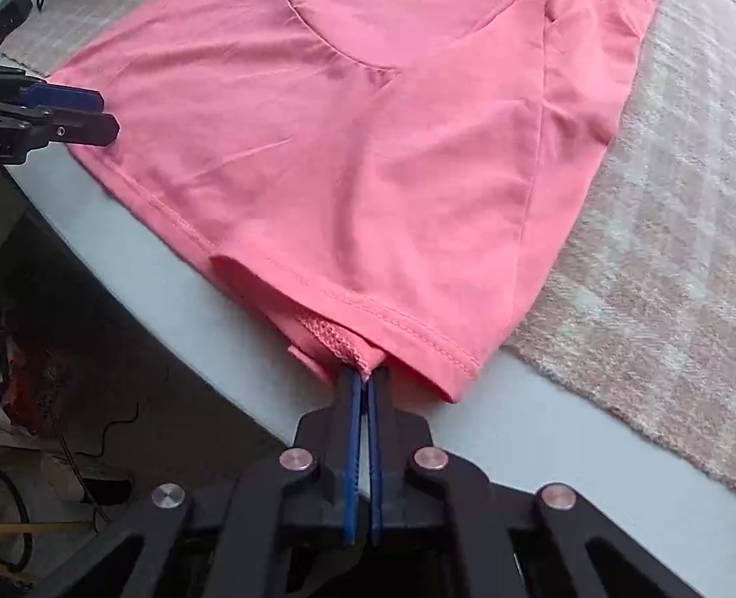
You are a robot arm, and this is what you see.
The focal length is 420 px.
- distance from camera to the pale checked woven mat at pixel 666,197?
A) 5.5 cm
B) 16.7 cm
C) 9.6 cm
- B
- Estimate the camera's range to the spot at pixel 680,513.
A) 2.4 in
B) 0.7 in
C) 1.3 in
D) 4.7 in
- D
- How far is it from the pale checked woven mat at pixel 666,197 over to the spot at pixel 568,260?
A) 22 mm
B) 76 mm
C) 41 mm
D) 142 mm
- B
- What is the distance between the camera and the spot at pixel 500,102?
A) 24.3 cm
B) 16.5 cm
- B
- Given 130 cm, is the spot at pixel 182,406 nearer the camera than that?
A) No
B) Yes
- B
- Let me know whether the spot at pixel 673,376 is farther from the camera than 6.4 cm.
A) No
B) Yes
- B
